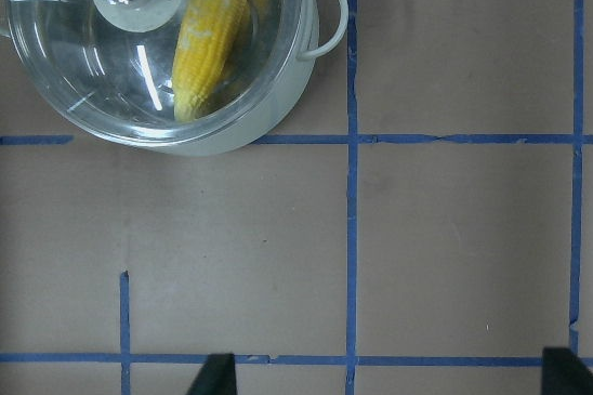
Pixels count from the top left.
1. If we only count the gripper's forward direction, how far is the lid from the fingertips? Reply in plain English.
About 27.6 cm along the axis.
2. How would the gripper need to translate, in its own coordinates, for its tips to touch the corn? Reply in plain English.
Move the gripper 12.6 cm left, 16.6 cm up and 29.5 cm forward.
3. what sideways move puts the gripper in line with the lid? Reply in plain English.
It's 25.0 cm left.
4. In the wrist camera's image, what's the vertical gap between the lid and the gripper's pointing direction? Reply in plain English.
That's 11.9 cm up, gripper frame.
